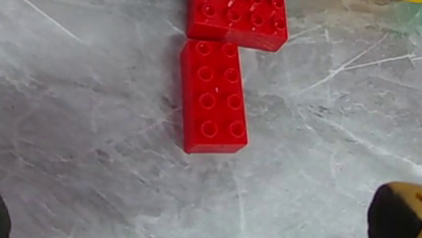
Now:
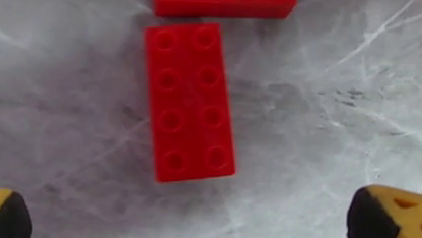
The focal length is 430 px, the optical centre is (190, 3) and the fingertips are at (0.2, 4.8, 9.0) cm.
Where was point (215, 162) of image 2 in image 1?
[236, 132]
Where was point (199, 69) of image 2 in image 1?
[226, 70]
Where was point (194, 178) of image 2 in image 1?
[220, 143]
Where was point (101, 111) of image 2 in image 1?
[145, 98]
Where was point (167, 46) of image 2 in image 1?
[205, 51]
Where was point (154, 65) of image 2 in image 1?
[195, 64]
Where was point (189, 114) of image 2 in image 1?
[219, 98]
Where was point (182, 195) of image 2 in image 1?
[202, 165]
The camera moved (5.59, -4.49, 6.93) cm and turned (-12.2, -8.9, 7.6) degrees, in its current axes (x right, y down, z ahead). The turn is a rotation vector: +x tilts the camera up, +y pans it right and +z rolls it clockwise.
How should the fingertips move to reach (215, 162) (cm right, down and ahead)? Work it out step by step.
Same point in image 1: (236, 132)
Lens distortion: small
With the camera's turn undone = (236, 132) rotated by (12.2, 8.9, -7.6) degrees = (313, 28)
Shift in y = 28 - 162 = -134 px
Pixels from centre = 28 - 3 = 25 px
Depth = (focal length * move down - pixels from centre * move ahead) / shift = (430 * (-4.49) - 25 * 6.93) / (-134) = (-1930.7 - 173.25) / (-134) = -2103.95 / (-134) = 15.7 cm
Right of the camera ~ 1.0 cm
Down from the camera ~ 6.1 cm
Offset = (right, down, depth) - fingertips = (1.0, 6.1, 15.7) - (0.2, 4.8, 9.0) = (0.8, 1.3, 6.7) cm
Would the fingertips close on that exact spot? no
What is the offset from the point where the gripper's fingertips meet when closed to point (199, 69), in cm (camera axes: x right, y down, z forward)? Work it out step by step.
Same point in image 1: (226, 70)
Lens distortion: small
With the camera's turn undone = (226, 70) rotated by (12.2, 8.9, -7.6) degrees = (297, -31)
Shift in y = -31 - 69 = -100 px
Pixels from centre = -31 - 3 = -34 px
Depth = (focal length * move down - pixels from centre * move ahead) / shift = (430 * (-4.49) - (-34) * 6.93) / (-100) = (-1930.7 - (-235.62)) / (-100) = -1695.08 / (-100) = 17.0 cm
Right of the camera = (x - centre x) * depth / focal length = (199 - 190) * 17.0 / 430 = 0.4 cm
Down from the camera = (y - centre y) * depth / focal length = (69 - 3) * 17.0 / 430 = 2.6 cm
Offset = (right, down, depth) - fingertips = (0.4, 2.6, 17.0) - (0.2, 4.8, 9.0) = (0.2, -2.2, 8.0) cm
Would the fingertips close on that exact spot? no
